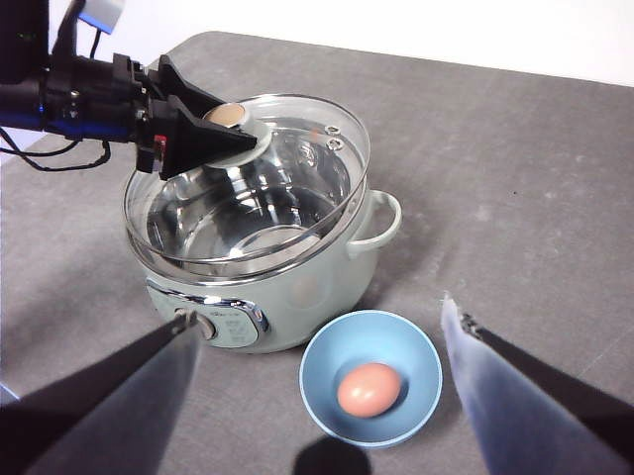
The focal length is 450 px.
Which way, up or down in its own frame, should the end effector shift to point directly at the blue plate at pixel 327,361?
Move the gripper down.
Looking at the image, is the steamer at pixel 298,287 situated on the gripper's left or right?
left
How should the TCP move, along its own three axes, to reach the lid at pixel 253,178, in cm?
The TCP reaches the lid at pixel 253,178 after a tool-frame translation of 8.2 centimetres left, 5.3 centimetres down and 39.2 centimetres forward.
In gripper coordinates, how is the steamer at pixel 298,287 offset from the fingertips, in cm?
Go 2.2 centimetres left, 10.6 centimetres down and 22.3 centimetres forward.
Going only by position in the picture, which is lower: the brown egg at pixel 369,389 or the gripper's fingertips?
In the picture, the brown egg at pixel 369,389 appears lower than the gripper's fingertips.
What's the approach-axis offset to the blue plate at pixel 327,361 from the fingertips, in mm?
Looks like 232 millimetres.
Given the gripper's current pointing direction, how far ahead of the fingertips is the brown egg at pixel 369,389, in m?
0.195 metres forward.
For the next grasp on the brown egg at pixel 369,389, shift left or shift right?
Pretty sure it's right.
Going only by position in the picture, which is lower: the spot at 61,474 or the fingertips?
In the picture, the spot at 61,474 appears lower than the fingertips.
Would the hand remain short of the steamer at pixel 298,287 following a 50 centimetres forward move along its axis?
nope
